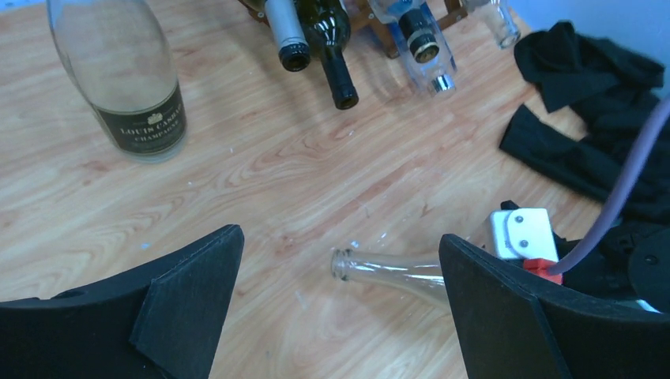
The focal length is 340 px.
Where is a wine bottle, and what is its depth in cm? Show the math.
Location: (112, 47)
Edge pixels: (80, 92), (169, 50)
Size in the image = √((169 − 80)² + (92 − 50)²) = 98 px
True size ≈ 7.8 cm
Distance = focal length × true size ÷ size in the image = 340 × 7.8 ÷ 98 = 27.1 cm
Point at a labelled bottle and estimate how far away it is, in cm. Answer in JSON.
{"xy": [282, 31], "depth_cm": 30.7}
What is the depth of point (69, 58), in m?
0.248
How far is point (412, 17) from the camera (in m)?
0.374
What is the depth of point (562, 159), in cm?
55.9
